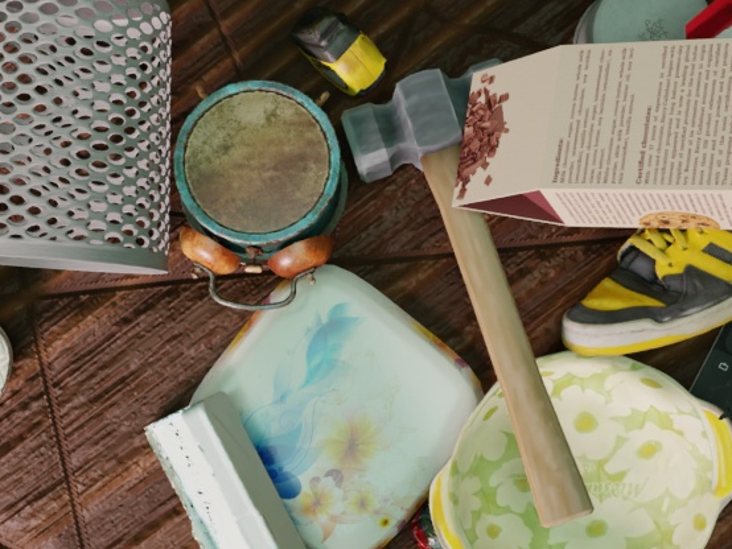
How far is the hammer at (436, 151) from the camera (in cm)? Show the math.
Opposite edges: (415, 73), (542, 524)
True span across the view ≈ 32.0 cm
Span in pixels = √((542 - 415)² + (524 - 73)²) = 469 px
Focal length ≈ 1210 px
Distance from the camera = focal length × true span / span in pixels = 1210 × 32.0 / 469 = 82.6 cm
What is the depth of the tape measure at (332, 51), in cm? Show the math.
Opposite edges: (304, 14), (374, 85)
True span across the view ≈ 7.0 cm
Span in pixels = √((374 - 304)² + (85 - 14)²) = 100 px
Distance from the camera = focal length × true span / span in pixels = 1210 × 7.0 / 100 = 84.7 cm
